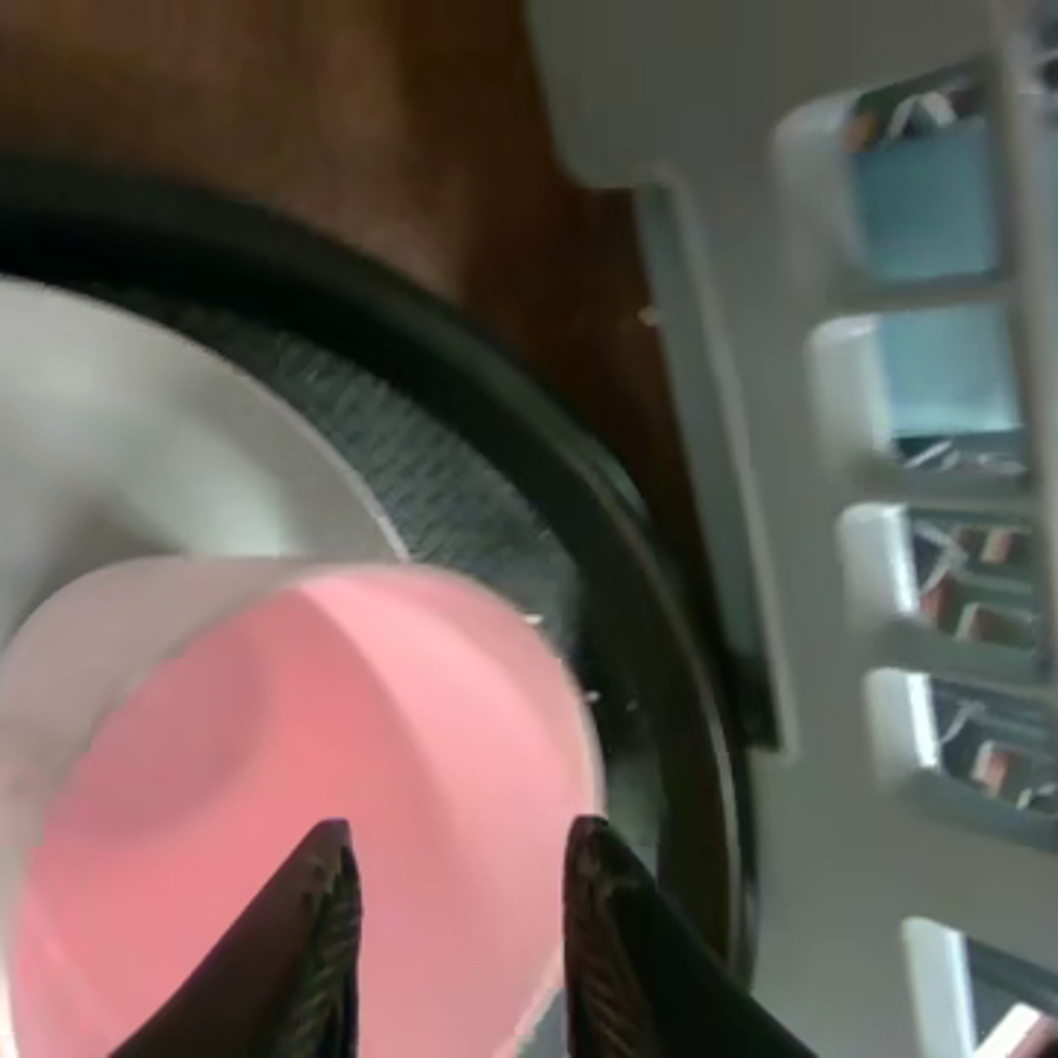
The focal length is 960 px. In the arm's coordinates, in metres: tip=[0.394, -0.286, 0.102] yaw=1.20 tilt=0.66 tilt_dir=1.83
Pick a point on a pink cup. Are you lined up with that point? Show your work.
Pink cup: at (248, 695)
Where the gripper would land if lowered straight down: (192, 673)
Gap right in the picture ≈ 0.008 m
Gap up in the picture ≈ -0.004 m
Picture right, in the arm's axes = (cos(yaw), sin(yaw)) = (cos(1.20), sin(1.20)) = (0.362, 0.932)
Picture up, in the arm's axes = (-sin(yaw), cos(yaw)) = (-0.932, 0.362)
Move = gap right · picture right + gap up · picture up = 0.008 · (0.362, 0.932) + (-0.004) · (-0.932, 0.362) = (0.007, 0.006) m
Goal = tip + move = (0.394, -0.286) + (0.007, 0.006) = (0.401, -0.280) m
Distance to move = √(0.007² + 0.006²) = 0.009 m
Lined up (within 0.02 m)? 0.009 < 0.02, so yes
